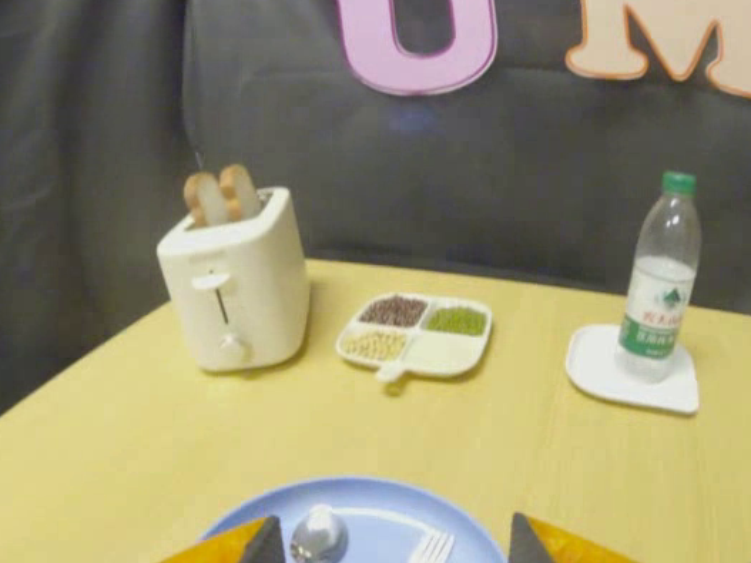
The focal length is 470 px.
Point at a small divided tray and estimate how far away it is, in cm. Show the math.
Location: (391, 342)
Opposite edges: (338, 337), (488, 337)
Apparent size = 488 - 338 = 150 px
Physical size: about 16.7 cm
Depth = focal length * physical size / apparent size = 470 * 16.7 / 150 = 52.3 cm
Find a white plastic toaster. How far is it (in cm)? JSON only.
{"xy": [232, 264], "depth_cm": 42.2}
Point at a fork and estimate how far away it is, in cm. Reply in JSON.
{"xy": [429, 556], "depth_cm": 27.4}
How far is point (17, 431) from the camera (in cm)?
39.5
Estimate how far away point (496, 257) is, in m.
0.703
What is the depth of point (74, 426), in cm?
40.6
